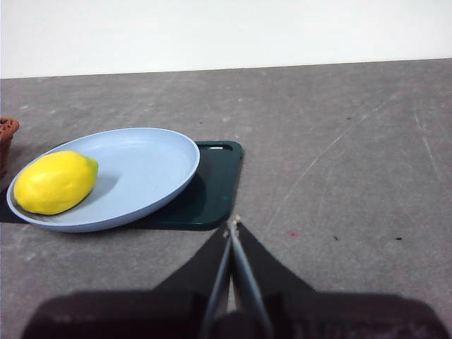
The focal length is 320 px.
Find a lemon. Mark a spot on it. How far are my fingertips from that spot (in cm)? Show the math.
Where the fingertips would meet: pixel (234, 245), depth ≈ 12.3 cm
Lemon: pixel (57, 181), depth ≈ 30.3 cm
Ahead = object depth − fingertip depth = 30.3 − 12.3 = 18.0 cm
Right of the fingertips ≈ -16.5 cm
Down from the fingertips ≈ -1.7 cm
Straight-line distance = √(ahead² + right² + down²) = √(18.0² + (-16.5)² + (-1.7)²) = 24.5 cm
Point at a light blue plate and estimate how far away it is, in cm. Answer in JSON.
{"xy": [148, 165], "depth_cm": 39.1}
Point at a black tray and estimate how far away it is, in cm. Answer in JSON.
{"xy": [203, 205], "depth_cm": 32.5}
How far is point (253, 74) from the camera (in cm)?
69.2
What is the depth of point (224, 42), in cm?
71.3
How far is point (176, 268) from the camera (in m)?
0.268
